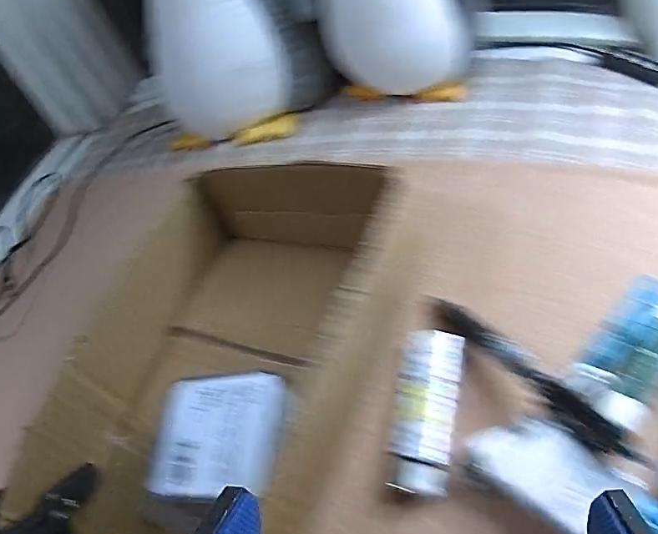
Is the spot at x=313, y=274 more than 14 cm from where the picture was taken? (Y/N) Y
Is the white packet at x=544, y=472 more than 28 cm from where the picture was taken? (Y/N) N
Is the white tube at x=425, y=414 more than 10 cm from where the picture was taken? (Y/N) Y
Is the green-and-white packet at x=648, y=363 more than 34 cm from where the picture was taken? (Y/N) N
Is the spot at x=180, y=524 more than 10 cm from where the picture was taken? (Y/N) Y
